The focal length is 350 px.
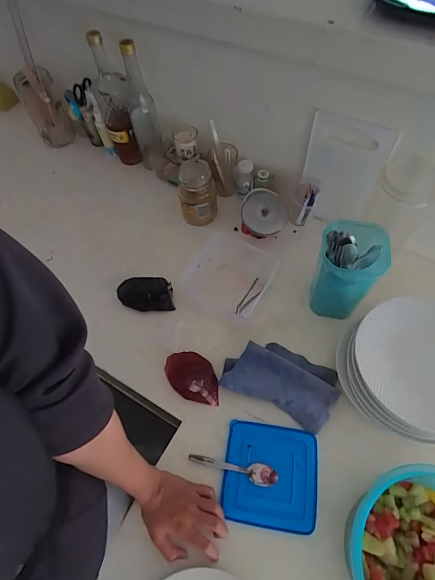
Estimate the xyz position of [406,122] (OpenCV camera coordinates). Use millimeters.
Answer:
(294, -261, 543)

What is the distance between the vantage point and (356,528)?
0.439 metres

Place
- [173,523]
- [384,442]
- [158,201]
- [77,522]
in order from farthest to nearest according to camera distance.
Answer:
[158,201]
[384,442]
[173,523]
[77,522]

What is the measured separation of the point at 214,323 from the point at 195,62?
0.476m

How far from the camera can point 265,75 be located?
1.969 ft

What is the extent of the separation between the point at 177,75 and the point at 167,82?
0.042m

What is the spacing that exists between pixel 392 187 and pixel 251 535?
1.853 ft

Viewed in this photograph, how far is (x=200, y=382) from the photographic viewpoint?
564 mm

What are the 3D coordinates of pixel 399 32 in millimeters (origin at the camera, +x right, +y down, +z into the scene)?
(252, -356, 483)

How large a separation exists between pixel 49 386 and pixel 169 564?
1.304 feet

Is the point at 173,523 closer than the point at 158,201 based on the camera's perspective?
Yes

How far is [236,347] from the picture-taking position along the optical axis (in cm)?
64.5

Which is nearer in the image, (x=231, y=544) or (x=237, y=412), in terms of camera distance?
(x=231, y=544)

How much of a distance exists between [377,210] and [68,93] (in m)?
0.752

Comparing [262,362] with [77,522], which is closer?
[77,522]

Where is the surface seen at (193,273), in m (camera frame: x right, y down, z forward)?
(-0.047, -0.032, 0.682)

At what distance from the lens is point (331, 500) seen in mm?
512

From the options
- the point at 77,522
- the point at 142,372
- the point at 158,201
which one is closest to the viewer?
the point at 77,522

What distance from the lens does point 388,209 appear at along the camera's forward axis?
675mm

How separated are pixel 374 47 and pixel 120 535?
31.60 inches

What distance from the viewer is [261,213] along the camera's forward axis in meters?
0.698

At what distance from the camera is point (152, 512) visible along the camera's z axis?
496mm

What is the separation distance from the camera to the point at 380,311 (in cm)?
55.2
